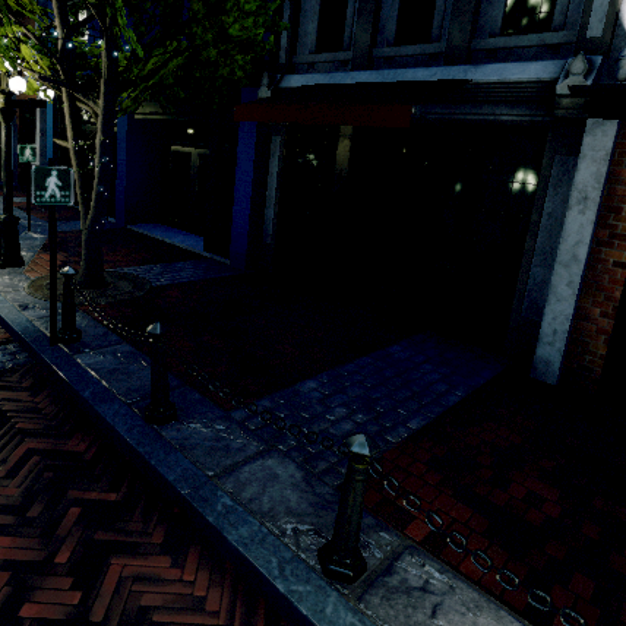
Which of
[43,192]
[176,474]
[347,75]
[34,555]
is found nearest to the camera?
[34,555]

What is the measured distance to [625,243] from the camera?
527 cm

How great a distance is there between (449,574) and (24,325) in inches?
205

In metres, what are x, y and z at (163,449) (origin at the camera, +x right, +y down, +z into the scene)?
(-1.18, 1.04, 3.76)

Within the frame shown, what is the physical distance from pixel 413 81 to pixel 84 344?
549 cm

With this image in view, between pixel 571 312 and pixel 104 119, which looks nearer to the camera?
pixel 571 312

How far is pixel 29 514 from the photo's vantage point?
3.21 meters

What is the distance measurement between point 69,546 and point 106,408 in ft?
4.37

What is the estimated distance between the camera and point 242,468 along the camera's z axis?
12.1 feet

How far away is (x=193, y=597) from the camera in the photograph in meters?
2.85

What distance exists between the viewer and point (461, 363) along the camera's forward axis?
20.2 ft

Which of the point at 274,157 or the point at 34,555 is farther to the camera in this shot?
the point at 274,157

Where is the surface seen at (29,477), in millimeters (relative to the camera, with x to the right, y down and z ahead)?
(-2085, 1179, 3513)

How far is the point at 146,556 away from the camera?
305cm

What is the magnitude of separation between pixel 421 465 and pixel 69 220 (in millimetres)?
11993

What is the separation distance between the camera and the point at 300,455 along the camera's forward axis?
3.95m

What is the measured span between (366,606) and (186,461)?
160cm

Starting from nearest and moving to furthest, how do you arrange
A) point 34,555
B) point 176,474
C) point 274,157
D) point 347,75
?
point 34,555 < point 176,474 < point 347,75 < point 274,157

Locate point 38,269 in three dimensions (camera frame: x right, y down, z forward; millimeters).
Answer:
(-4765, -783, 7849)

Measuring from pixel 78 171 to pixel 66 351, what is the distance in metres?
3.17

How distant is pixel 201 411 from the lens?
14.3 feet

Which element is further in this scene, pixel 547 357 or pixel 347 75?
pixel 347 75

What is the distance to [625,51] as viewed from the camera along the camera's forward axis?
4.82m
